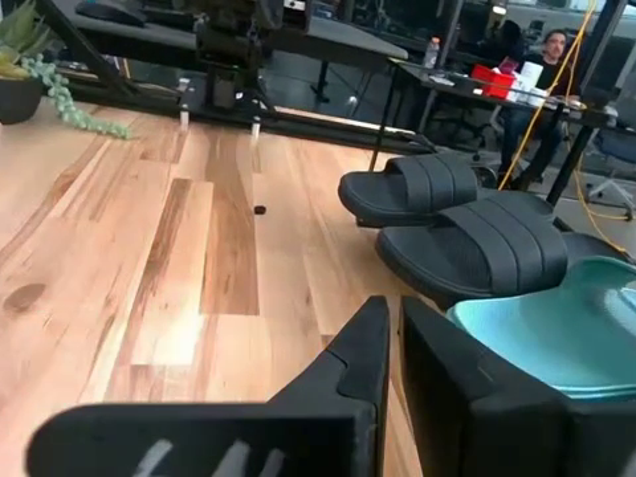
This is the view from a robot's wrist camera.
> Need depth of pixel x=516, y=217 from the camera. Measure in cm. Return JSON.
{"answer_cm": 35.4}
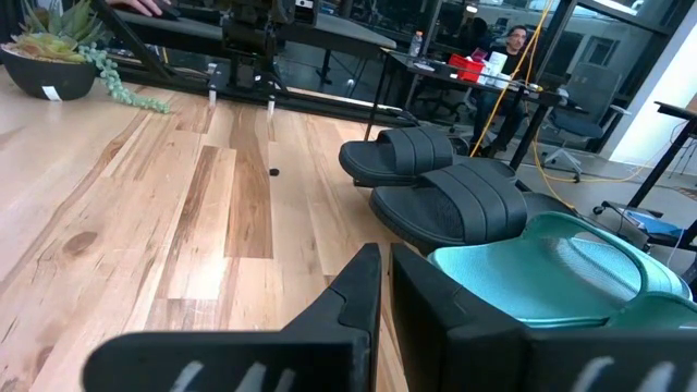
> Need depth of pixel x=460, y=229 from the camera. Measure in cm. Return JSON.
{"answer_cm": 33.5}
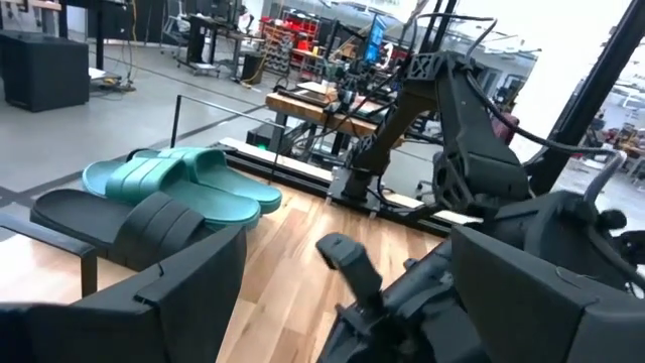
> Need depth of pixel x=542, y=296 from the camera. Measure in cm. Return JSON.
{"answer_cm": 6.7}
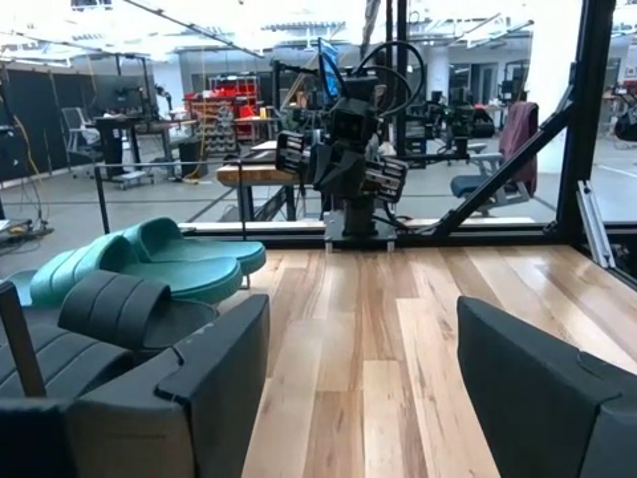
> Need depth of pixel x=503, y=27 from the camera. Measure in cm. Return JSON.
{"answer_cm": 421.5}
